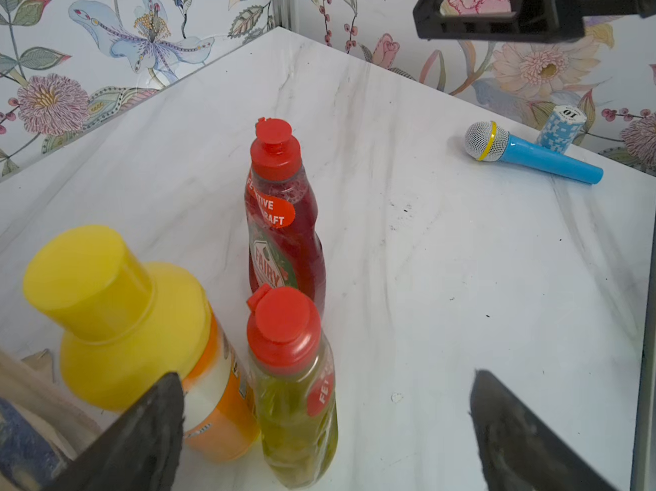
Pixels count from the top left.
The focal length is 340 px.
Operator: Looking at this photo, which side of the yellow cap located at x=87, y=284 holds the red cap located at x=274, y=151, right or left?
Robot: Right
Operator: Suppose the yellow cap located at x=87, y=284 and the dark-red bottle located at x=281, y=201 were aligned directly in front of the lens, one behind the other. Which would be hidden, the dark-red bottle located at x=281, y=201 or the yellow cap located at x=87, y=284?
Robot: The dark-red bottle
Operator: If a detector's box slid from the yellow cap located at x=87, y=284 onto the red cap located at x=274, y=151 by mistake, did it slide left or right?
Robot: Right
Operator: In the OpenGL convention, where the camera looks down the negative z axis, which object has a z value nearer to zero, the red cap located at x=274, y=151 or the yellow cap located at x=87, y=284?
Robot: The yellow cap
